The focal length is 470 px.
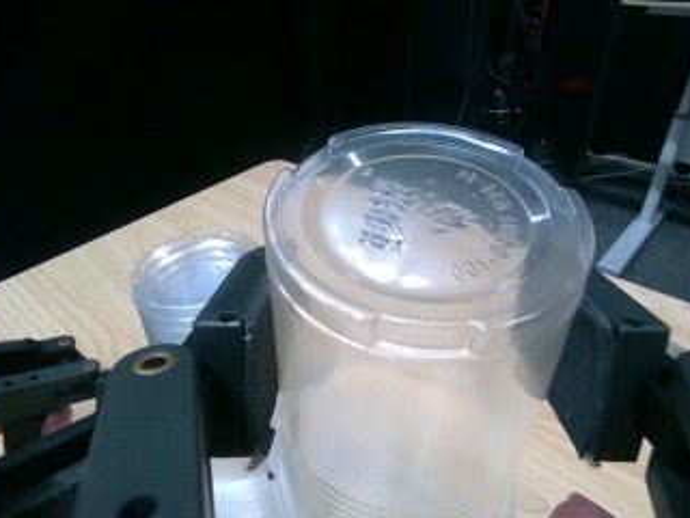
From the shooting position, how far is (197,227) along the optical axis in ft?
1.846

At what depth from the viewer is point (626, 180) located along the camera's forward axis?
1.822 m

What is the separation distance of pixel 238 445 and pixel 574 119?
1.833m

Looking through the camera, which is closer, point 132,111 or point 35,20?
point 35,20

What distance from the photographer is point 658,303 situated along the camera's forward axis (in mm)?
405

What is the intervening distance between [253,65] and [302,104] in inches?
9.97

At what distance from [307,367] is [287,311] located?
0.010m

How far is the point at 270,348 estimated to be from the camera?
8.4cm

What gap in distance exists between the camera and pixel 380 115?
5.054 feet

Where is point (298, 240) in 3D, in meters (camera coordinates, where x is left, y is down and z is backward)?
(0.007, -0.003, -0.076)

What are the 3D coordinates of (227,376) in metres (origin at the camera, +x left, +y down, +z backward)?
(0.019, 0.019, -0.077)

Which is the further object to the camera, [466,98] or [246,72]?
[466,98]

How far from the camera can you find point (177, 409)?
6.1cm

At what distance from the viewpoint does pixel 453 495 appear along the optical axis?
0.083 m

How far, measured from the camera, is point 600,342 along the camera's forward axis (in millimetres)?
75

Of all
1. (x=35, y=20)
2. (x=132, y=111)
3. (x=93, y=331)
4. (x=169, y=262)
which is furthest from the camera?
(x=132, y=111)

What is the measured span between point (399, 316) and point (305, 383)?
2.4 cm

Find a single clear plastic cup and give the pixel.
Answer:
(425, 314)
